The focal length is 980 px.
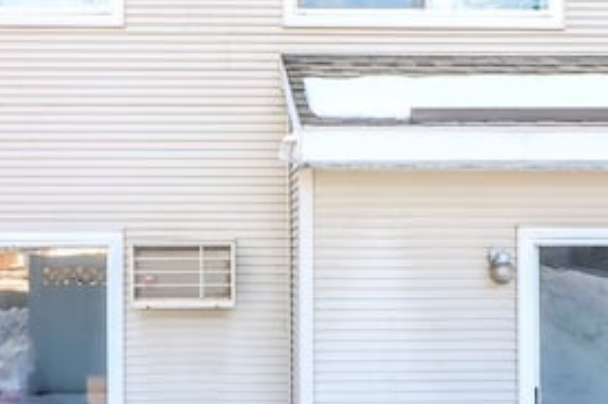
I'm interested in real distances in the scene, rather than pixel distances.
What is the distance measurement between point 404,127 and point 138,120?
204 cm

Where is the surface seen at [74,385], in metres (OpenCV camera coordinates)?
(-1.53, 1.22, 6.57)

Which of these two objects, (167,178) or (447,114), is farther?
(167,178)

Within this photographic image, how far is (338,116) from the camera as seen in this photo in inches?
220

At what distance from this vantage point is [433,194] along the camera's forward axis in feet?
19.4

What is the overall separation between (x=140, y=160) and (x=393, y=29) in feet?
6.45

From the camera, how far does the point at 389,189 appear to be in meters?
5.88

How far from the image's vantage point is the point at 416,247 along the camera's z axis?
5.90m

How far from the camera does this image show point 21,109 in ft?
21.6

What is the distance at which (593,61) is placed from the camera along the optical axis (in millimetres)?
6727

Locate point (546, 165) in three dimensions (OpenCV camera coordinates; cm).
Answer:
(141, -21, 567)

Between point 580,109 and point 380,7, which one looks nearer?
point 580,109

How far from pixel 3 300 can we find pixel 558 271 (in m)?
3.60

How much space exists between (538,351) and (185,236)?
94.6 inches

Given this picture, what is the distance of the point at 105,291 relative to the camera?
6.56m

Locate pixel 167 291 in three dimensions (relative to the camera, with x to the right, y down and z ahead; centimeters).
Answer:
(-90, 59, 647)

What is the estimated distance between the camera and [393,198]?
232 inches

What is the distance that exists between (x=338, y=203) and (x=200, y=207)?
1.18 meters

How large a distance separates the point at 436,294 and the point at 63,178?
102 inches

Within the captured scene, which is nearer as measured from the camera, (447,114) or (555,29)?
(447,114)

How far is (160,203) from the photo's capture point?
6.58m
